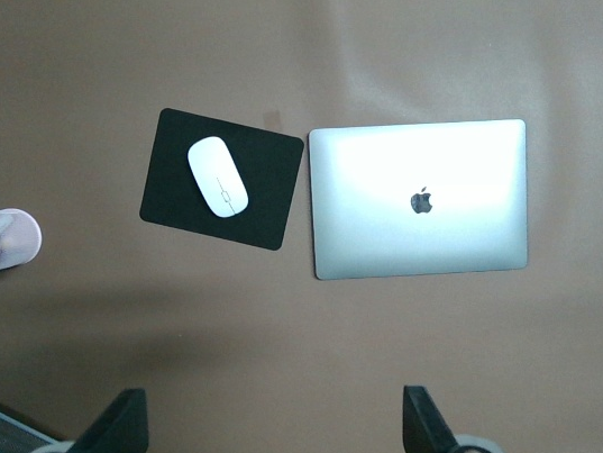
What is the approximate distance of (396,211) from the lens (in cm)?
61.2

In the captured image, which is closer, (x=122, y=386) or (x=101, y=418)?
(x=101, y=418)

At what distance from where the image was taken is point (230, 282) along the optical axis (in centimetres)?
62.6

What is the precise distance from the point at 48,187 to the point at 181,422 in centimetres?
39.1

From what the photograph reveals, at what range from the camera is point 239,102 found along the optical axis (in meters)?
0.611

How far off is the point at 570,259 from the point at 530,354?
151mm

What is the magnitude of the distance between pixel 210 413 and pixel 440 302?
14.75 inches

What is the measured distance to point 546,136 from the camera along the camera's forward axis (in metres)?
0.610

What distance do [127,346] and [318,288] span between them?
0.292m

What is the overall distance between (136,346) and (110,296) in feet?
0.272

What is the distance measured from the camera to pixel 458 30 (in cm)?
60.3

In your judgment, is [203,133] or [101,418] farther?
[203,133]

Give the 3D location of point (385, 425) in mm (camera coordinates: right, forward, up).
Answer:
(125, 638, -295)

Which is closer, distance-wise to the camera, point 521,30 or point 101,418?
point 101,418

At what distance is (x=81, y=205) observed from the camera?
62.1cm

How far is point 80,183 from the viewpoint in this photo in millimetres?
619

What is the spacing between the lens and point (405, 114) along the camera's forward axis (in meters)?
0.610

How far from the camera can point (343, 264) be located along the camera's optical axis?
618 millimetres

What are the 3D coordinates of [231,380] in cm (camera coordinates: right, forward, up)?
(-10.2, 63.5, -22.6)

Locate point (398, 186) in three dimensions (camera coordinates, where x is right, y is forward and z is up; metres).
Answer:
(0.135, 0.609, 0.057)

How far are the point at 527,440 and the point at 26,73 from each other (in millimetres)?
898
